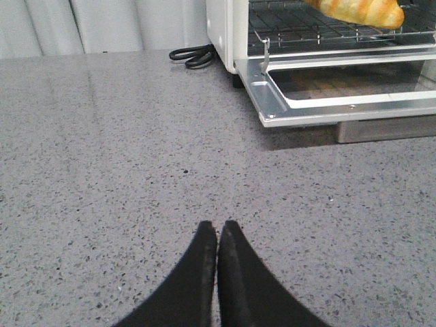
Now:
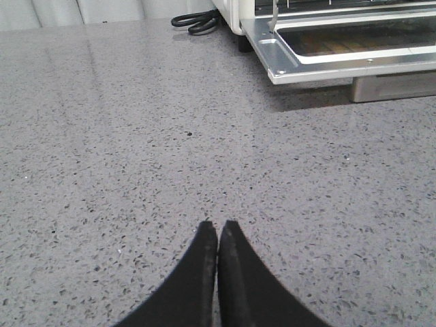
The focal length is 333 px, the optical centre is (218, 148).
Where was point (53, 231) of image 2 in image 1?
[58, 268]
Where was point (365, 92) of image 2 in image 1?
[349, 134]
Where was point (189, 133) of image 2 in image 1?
[185, 171]
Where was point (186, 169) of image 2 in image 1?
[182, 207]
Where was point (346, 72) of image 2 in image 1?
[330, 117]
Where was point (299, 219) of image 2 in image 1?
[285, 259]
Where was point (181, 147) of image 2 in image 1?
[178, 185]
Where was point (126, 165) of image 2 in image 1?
[126, 202]
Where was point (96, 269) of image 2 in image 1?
[98, 306]
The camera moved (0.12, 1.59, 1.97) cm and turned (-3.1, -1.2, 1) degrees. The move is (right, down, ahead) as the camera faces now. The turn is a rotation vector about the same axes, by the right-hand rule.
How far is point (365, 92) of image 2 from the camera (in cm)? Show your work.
In image 1: (349, 134)
Lens distortion: small
Without the rotation = (349, 134) rotated by (3.1, 1.2, -1) degrees = (357, 113)
Disparity in y = 113 - 92 = 21 px
Pixels from centre = 113 - 148 = -35 px
Depth = (focal length * move down - pixels from centre * move ahead) / disparity = (333 * 1.59 - (-35) * 1.97) / 21 = (529.47 - (-68.95)) / 21 = 598.42 / 21 = 28.5 cm
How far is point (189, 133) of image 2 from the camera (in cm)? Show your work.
In image 1: (185, 171)
Lens distortion: small
Without the rotation = (185, 171) rotated by (3.1, 1.2, -1) degrees = (192, 153)
Disparity in y = 153 - 133 = 20 px
Pixels from centre = 153 - 148 = 5 px
Depth = (focal length * move down - pixels from centre * move ahead) / disparity = (333 * 1.59 - 5 * 1.97) / 20 = (529.47 - 9.85) / 20 = 519.62 / 20 = 26.0 cm
